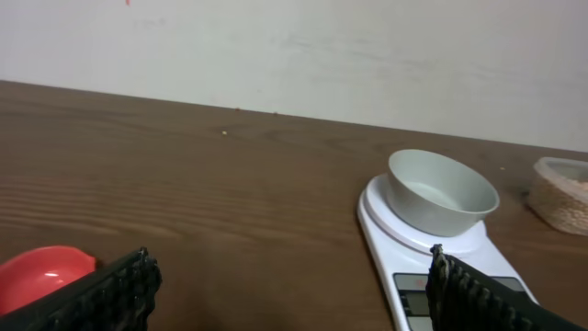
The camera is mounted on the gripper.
<question>Should the camera pan left to bring the bowl near (441, 192) to the centre of the shot?</question>
<answer>No</answer>
<question>Would pushing the red scoop near (41, 275) toward the gripper mean moving it rightward in the camera's view?</question>
<answer>Yes</answer>
<question>To hide the part of the bowl near (441, 192), which half of the photo should you cover, the right or left?</question>
<answer>Right</answer>
<question>To push the red scoop near (41, 275) away from the gripper, which side of it should your hand go on, right or left, as seen from the camera?</question>
<answer>Right</answer>
